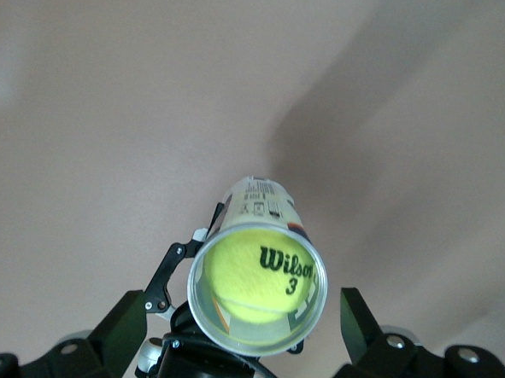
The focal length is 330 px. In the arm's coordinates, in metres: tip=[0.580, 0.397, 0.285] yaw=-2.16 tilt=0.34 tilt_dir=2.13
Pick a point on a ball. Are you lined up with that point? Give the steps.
Ball: at (255, 281)
Where the gripper would land: (254, 252)
Offset right in the image ≈ 0.001 m
Offset up in the image ≈ -0.016 m
Image right, in the arm's axes = (cos(yaw), sin(yaw)) = (cos(-2.16), sin(-2.16)) = (-0.556, -0.831)
Image up, in the arm's axes = (-sin(yaw), cos(yaw)) = (0.831, -0.556)
Move = offset right · image right + offset up · image up = 0.001 · (-0.556, -0.831) + (-0.016) · (0.831, -0.556) = (-0.014, 0.008) m
Goal = tip + move = (0.580, 0.397) + (-0.014, 0.008) = (0.566, 0.405) m
Distance to move = √((-0.014)² + 0.008²) = 0.016 m
Lined up (within 0.02 m)? 0.016 < 0.02, so yes
